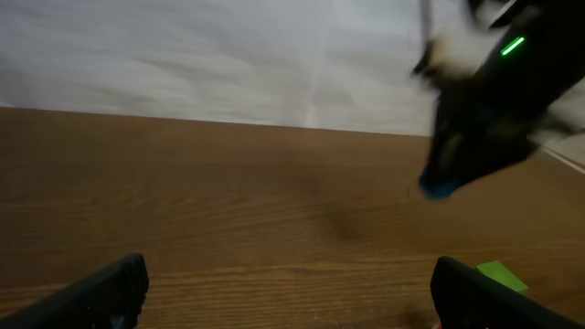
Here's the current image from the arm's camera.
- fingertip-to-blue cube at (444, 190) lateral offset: right by 0.141 m
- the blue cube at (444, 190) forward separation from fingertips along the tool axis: 0.181 m
